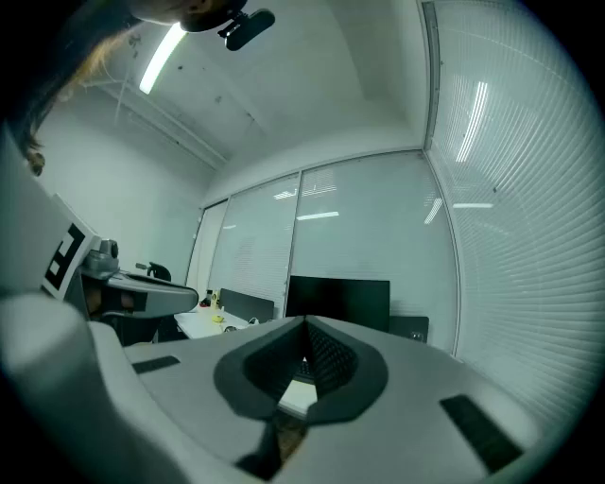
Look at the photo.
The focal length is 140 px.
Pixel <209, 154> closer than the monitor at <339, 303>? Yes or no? No.
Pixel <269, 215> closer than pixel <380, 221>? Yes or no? No.
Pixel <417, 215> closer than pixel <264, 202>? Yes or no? Yes.
